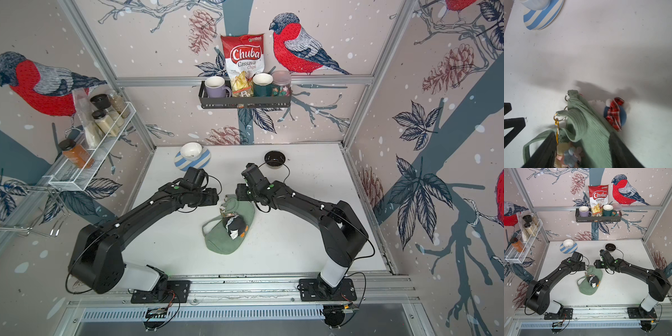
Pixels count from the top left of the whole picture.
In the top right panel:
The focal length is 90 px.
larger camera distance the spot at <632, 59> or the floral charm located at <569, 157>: The spot at <632, 59>.
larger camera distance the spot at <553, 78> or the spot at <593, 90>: The spot at <553, 78>.
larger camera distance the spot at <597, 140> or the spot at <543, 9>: The spot at <543, 9>.
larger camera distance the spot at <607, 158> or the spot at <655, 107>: The spot at <655, 107>.
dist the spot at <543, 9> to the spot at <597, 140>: 42.3cm.
